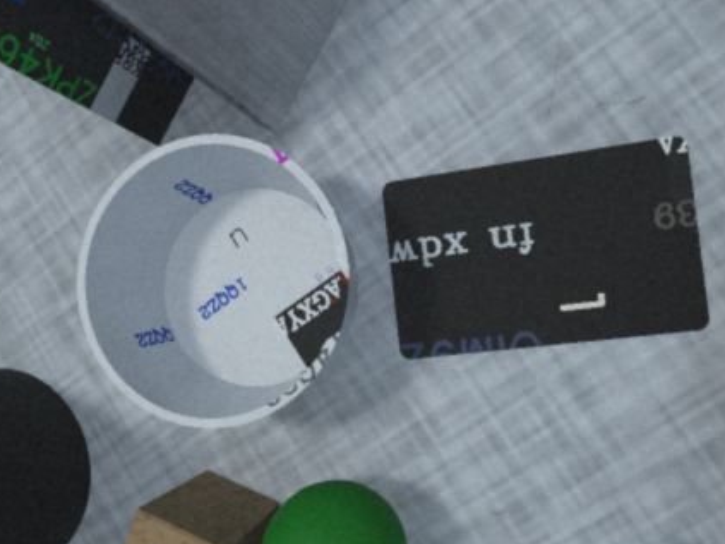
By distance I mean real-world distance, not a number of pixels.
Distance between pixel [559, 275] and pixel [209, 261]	11 cm
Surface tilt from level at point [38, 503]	89°
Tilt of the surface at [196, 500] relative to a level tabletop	90°
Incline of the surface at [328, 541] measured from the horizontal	36°
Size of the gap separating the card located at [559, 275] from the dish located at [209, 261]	1 cm
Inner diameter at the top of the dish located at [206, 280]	7 cm
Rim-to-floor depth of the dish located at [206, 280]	3 cm
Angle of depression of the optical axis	76°
